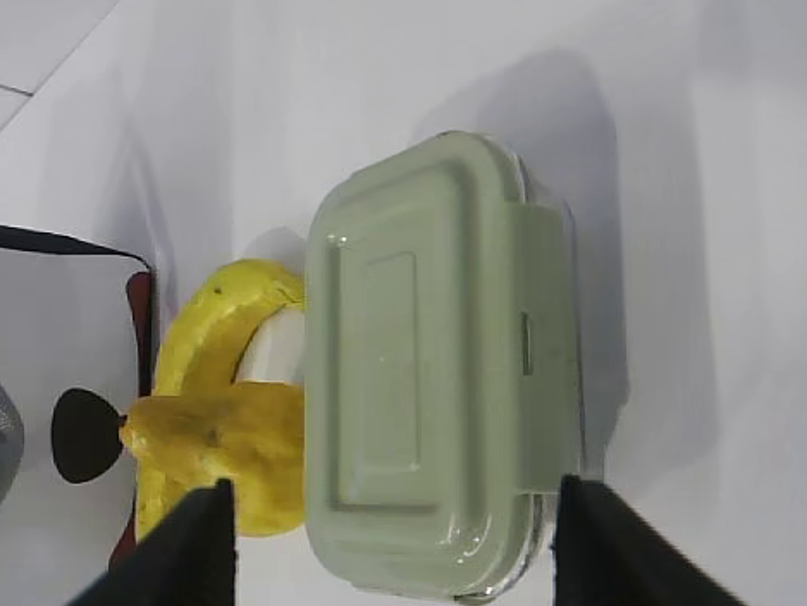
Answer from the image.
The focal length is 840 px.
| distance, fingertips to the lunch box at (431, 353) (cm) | 13.3 |
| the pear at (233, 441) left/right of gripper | left |
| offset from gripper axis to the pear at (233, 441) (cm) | 6.0 left; 9.7 down |
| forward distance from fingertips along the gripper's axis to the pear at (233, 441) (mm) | 196 |
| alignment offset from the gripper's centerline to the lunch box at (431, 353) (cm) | 1.4 right; 2.9 down |
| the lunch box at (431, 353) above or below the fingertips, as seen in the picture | above |
